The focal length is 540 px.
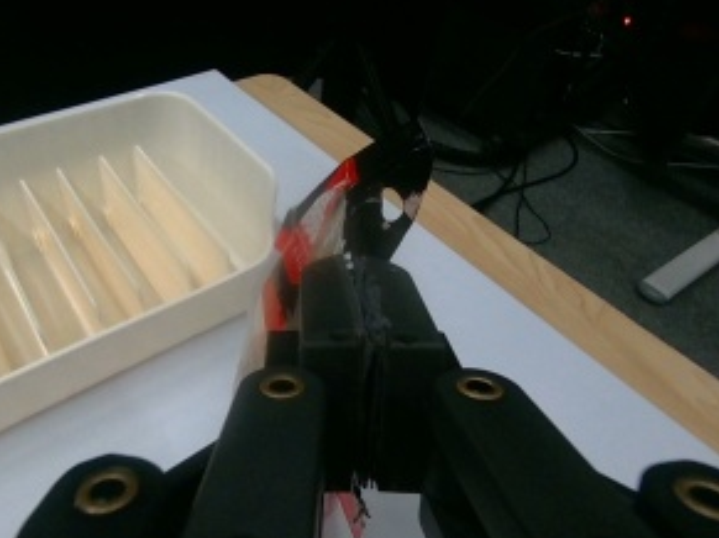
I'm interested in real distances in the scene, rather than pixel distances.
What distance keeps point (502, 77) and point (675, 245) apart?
62.4 cm

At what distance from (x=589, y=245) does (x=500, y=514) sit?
149.9cm

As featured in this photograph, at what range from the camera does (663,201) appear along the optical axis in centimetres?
163.3

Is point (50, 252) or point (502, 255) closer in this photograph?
point (50, 252)

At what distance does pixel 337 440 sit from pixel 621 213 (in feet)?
5.415

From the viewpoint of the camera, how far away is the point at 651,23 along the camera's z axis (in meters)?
1.665

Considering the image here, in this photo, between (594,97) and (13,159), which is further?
(594,97)

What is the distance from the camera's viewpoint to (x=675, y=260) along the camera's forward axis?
1.382 meters

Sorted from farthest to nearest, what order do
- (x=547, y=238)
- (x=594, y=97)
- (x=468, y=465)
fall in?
1. (x=594, y=97)
2. (x=547, y=238)
3. (x=468, y=465)

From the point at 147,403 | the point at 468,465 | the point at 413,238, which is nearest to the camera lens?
the point at 468,465

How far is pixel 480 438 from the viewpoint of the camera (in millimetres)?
64

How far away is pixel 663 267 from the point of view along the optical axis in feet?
4.448

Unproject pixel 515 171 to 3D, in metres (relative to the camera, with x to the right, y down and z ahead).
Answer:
(0.447, -0.284, 1.633)

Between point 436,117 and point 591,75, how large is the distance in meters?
0.463

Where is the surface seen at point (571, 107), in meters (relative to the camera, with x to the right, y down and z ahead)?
(0.646, -0.498, 1.746)

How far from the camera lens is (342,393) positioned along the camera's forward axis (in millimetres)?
82

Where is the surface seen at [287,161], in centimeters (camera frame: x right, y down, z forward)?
(-6.4, -9.4, 47.0)

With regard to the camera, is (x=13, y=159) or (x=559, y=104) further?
(x=559, y=104)

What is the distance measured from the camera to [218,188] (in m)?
0.354

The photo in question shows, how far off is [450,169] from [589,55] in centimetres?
49.5

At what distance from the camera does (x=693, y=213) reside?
1604mm

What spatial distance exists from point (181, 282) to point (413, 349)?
9.72 inches

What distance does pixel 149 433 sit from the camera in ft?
0.901
